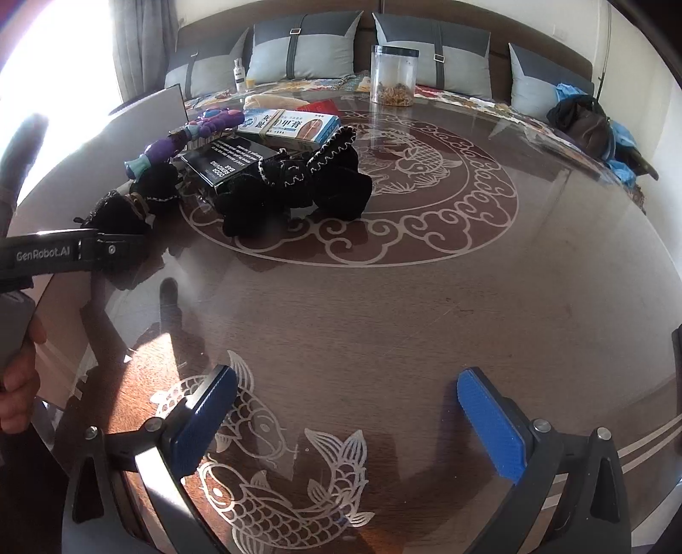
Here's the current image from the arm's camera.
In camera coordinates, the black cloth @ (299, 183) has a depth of 152 millimeters.
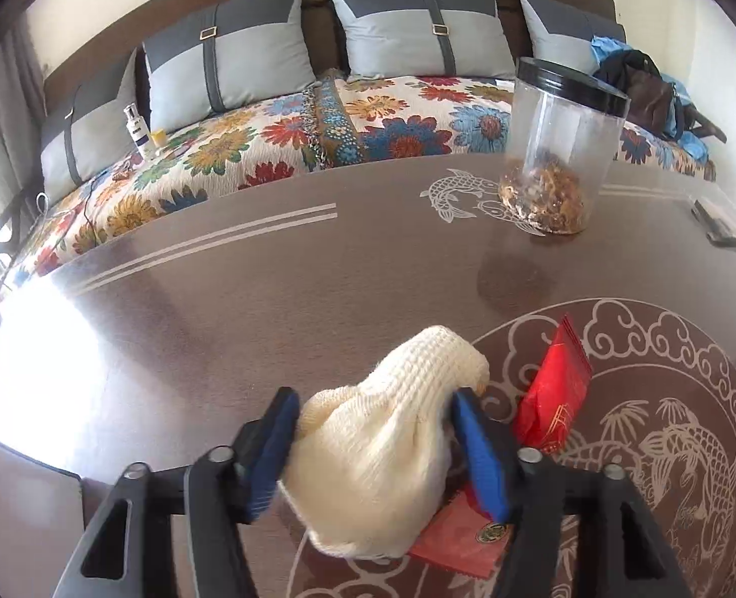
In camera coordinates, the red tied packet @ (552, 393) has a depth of 111 millimeters.
